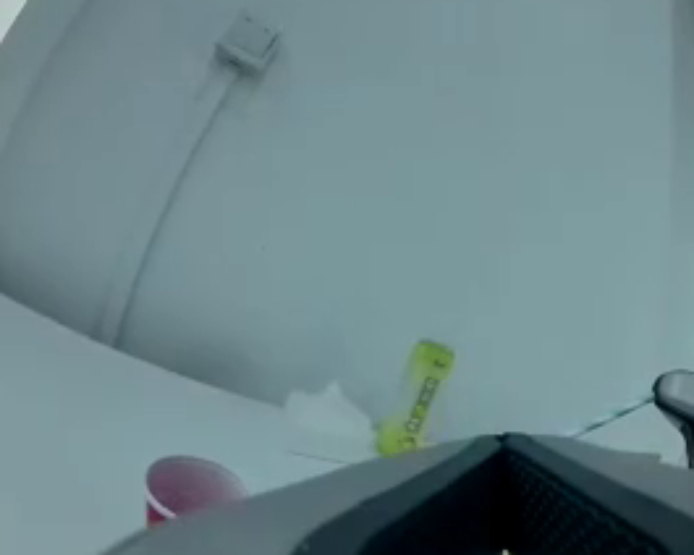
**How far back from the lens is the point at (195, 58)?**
around 63.9 cm

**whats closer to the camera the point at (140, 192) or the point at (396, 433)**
the point at (396, 433)

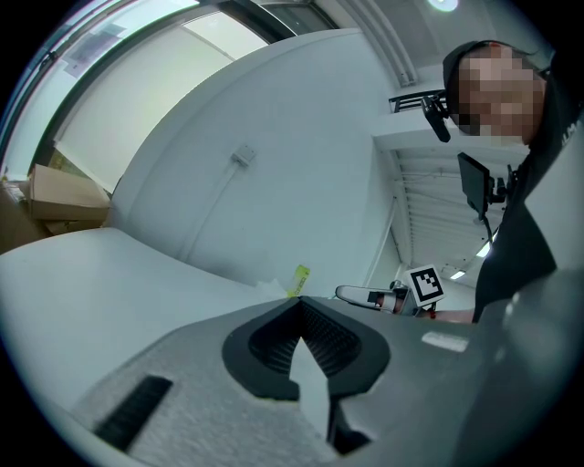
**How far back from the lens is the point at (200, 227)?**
around 53.2 cm

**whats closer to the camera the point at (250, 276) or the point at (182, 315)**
the point at (182, 315)

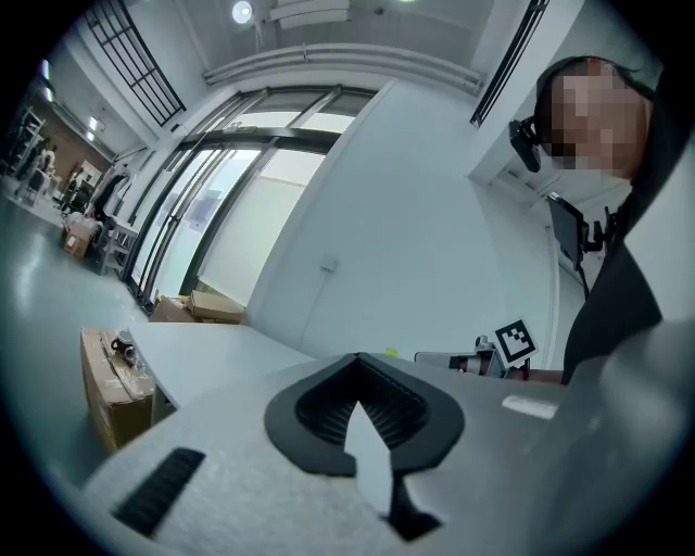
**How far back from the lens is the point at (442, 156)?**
around 117.2 cm

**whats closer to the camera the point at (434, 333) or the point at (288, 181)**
the point at (434, 333)

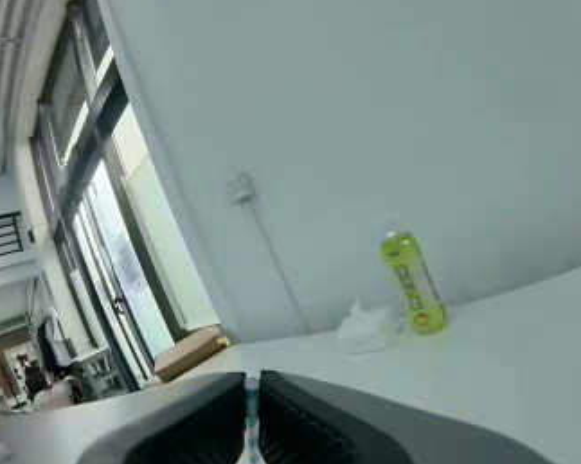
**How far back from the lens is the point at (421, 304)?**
around 44.8 cm

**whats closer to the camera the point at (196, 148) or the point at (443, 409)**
the point at (443, 409)

